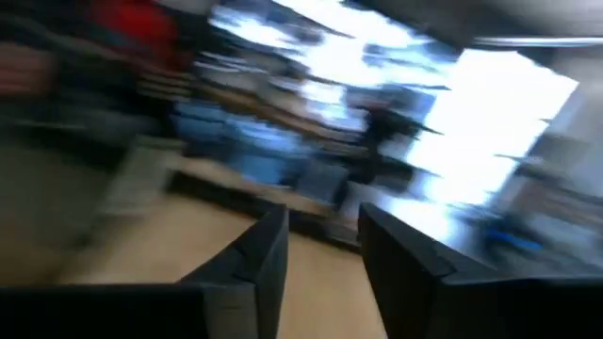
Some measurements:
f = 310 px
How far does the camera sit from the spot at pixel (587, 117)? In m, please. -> Approx. 3.089 meters.
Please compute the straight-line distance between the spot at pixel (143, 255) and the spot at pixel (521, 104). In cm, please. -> Approx. 380.4 centimeters.
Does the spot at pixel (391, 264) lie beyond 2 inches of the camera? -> Yes.
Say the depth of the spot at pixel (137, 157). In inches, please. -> Approx. 21.2 inches.
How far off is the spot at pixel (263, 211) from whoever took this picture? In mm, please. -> Approx. 640 millimeters.
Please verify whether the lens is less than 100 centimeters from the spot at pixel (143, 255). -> Yes.
